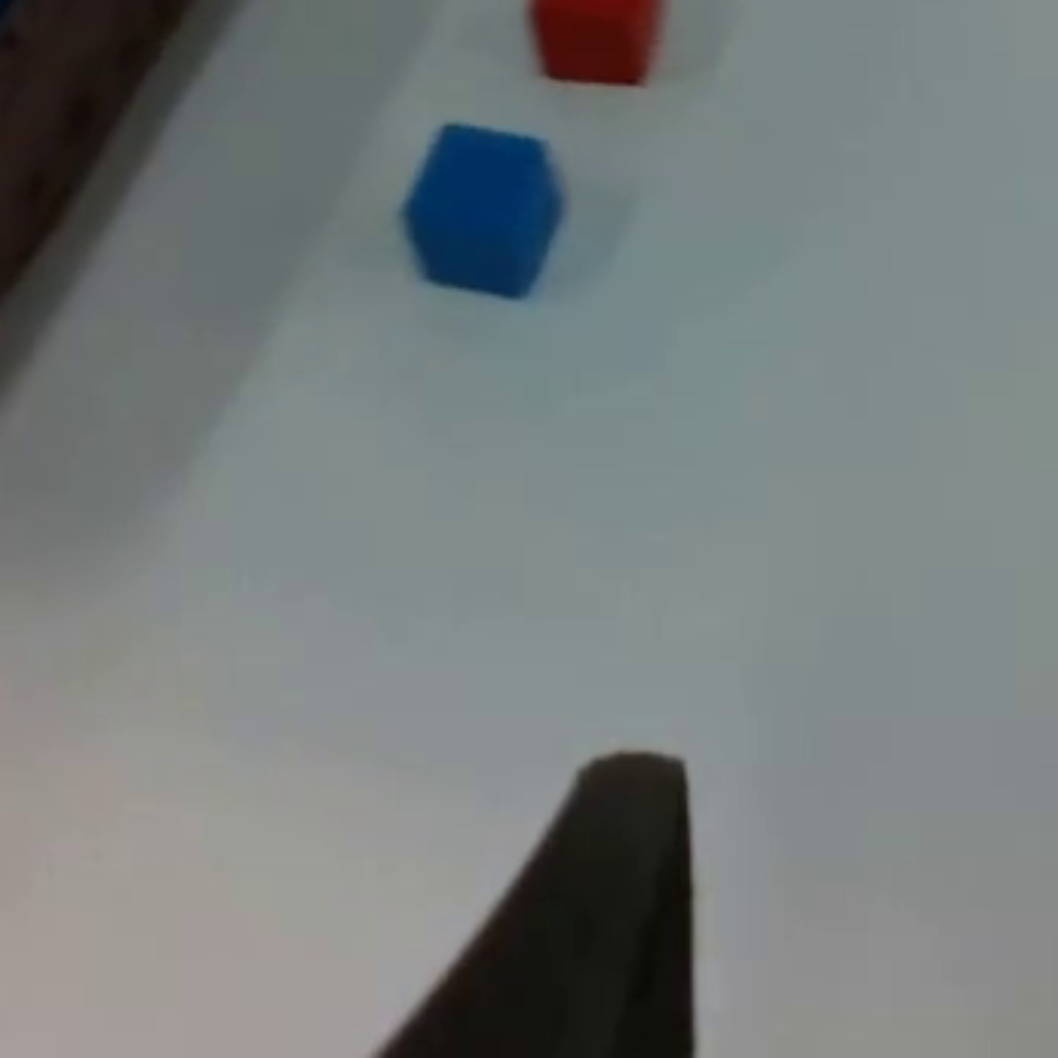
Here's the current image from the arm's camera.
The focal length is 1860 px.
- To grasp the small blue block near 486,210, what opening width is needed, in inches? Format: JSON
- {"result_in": 1.5}
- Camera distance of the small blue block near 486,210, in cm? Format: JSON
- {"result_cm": 46.1}
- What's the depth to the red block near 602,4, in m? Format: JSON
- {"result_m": 0.495}
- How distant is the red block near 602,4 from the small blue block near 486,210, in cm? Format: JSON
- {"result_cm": 7.1}
